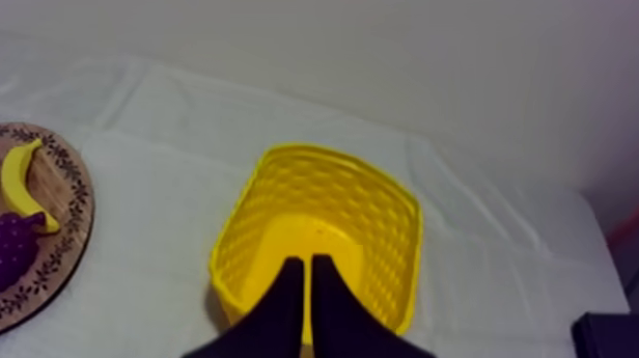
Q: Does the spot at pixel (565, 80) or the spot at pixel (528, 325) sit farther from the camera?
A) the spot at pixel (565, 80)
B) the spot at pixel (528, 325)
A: A
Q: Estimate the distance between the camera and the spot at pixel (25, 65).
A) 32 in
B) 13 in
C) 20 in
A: C
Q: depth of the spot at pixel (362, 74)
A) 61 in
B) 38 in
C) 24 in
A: C
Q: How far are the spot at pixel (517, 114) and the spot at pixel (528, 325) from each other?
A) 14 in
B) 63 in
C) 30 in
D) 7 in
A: A
